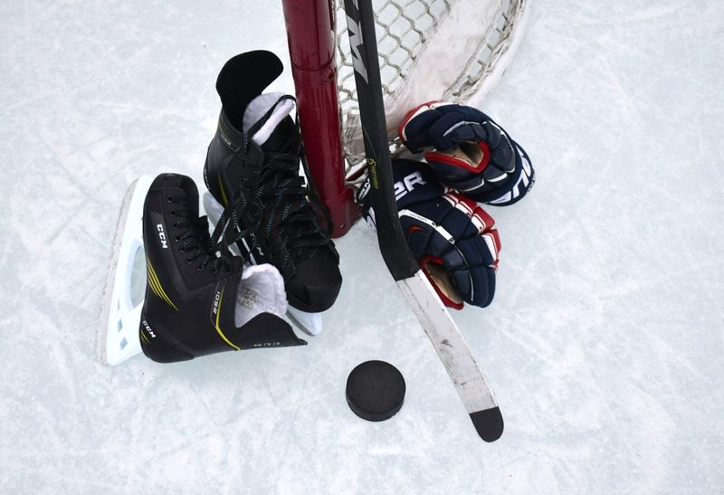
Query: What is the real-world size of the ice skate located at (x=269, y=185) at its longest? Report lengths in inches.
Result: Around 13.4 inches.
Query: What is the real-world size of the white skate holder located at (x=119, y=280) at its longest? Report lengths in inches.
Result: Around 9.3 inches.
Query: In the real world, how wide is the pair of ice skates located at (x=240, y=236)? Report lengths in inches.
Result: Around 10.8 inches.
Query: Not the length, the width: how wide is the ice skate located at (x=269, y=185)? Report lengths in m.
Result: Around 0.115 meters.
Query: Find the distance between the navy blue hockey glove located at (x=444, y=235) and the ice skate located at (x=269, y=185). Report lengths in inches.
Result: Around 8.7 inches.
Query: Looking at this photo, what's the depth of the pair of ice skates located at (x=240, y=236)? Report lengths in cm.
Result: Around 105.4 centimeters.
